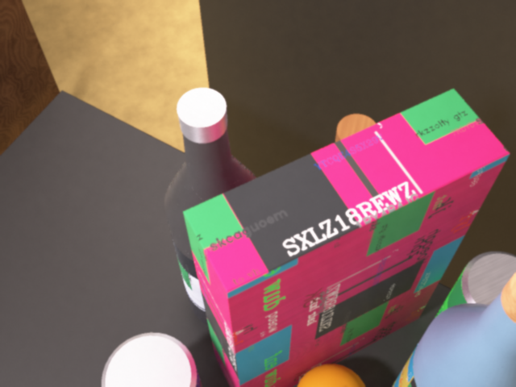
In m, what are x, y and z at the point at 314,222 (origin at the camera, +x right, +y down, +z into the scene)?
(0.032, 0.017, 0.387)

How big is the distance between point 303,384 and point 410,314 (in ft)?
0.408

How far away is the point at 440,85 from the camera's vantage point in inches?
35.23

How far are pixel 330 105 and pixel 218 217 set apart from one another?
69.8 cm

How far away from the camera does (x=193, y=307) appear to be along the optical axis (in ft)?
2.128

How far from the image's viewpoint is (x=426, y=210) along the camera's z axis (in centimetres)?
42.0

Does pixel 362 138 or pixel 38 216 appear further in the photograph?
pixel 38 216

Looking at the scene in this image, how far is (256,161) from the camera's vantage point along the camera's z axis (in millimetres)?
1326

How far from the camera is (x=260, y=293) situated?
0.392 m

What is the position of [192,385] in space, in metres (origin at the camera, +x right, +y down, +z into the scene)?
(-0.051, 0.148, 0.522)

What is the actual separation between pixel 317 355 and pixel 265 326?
15.0 cm

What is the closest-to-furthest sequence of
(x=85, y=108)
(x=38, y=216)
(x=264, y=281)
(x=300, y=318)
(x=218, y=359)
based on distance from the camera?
(x=264, y=281)
(x=300, y=318)
(x=218, y=359)
(x=38, y=216)
(x=85, y=108)

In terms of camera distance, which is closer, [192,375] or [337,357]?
[192,375]

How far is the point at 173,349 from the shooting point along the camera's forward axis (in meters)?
0.535

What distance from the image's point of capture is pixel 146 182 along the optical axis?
742 mm

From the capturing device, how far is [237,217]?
39.0 cm

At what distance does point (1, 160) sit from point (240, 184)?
39.3cm
